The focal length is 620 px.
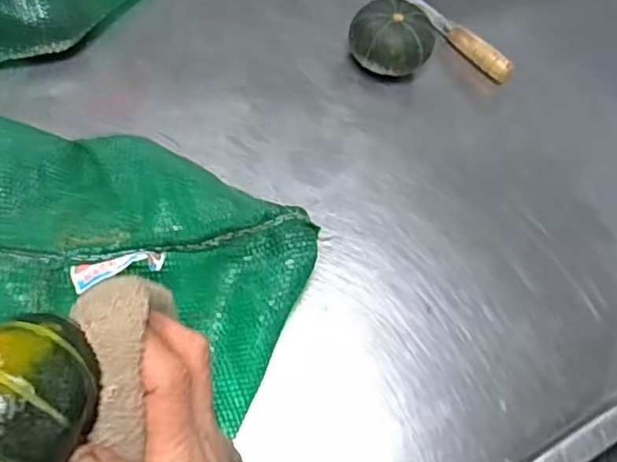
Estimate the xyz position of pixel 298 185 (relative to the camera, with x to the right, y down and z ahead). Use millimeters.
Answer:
(-12, -50, 644)

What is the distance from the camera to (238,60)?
2.286 ft

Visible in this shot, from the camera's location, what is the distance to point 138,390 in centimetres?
26.9

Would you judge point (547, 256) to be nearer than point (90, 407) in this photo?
No

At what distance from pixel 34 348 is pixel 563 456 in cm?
44.3

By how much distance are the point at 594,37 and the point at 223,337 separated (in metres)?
0.567

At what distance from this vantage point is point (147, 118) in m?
0.650

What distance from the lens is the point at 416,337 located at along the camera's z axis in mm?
596

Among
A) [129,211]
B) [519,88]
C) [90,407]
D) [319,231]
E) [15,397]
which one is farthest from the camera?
[519,88]

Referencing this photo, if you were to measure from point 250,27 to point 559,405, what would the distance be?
50.3 cm

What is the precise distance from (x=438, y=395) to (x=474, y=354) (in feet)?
0.169

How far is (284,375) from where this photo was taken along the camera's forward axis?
58.0 centimetres

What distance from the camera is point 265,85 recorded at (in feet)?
2.260

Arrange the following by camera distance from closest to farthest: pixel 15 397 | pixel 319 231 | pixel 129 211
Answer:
pixel 15 397 → pixel 129 211 → pixel 319 231

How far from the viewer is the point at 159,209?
539 millimetres

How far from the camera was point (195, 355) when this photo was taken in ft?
0.990

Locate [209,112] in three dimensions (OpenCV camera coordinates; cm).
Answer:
(-10.9, -13.0, 66.3)

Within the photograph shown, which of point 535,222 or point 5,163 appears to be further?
point 535,222

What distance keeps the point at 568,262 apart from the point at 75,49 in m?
0.574

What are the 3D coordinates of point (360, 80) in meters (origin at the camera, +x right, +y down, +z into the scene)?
(0.059, -0.176, 0.709)

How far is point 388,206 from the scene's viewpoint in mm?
646

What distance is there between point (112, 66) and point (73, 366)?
1.664 ft

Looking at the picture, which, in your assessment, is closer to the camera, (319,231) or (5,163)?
(5,163)
